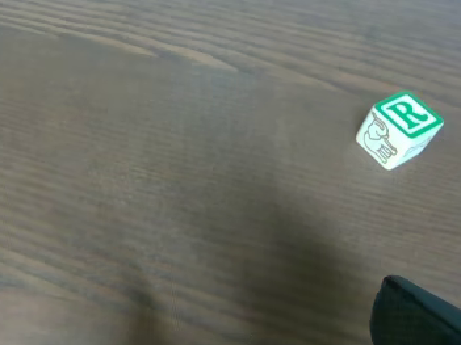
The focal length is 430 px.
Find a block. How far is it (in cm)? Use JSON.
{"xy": [402, 125], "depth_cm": 23.8}
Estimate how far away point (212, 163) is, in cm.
25.5
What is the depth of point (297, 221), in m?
0.233
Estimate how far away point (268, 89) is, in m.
0.294
